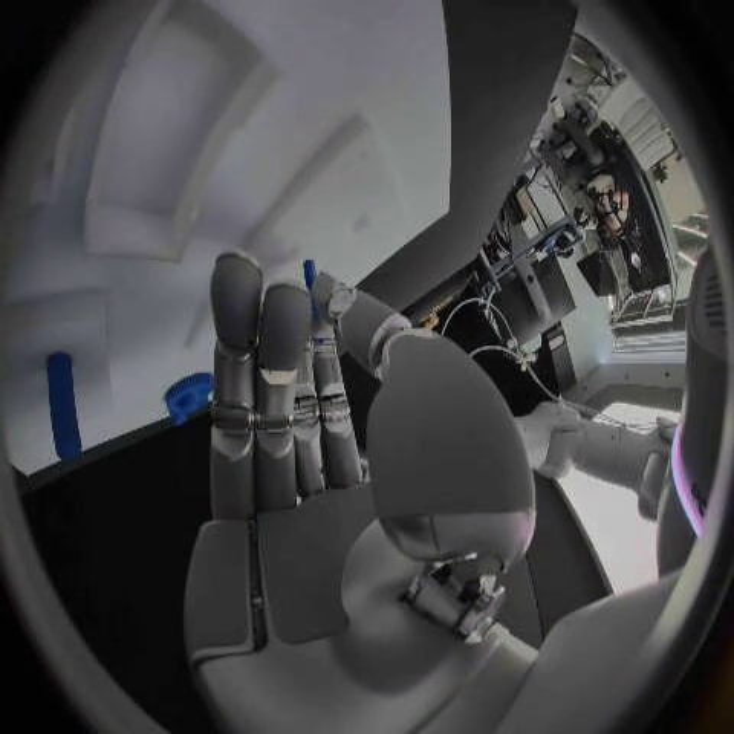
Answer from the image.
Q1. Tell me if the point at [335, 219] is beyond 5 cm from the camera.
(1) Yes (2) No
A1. 1

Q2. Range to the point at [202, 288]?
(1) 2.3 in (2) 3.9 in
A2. 2

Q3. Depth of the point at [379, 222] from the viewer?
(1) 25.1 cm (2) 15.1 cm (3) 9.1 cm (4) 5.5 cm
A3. 2

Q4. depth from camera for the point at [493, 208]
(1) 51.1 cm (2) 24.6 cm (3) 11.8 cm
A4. 2

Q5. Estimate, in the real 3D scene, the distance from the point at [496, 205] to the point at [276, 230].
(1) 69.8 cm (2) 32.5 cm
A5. 2

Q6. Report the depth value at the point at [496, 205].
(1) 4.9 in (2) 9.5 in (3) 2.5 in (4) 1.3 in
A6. 2

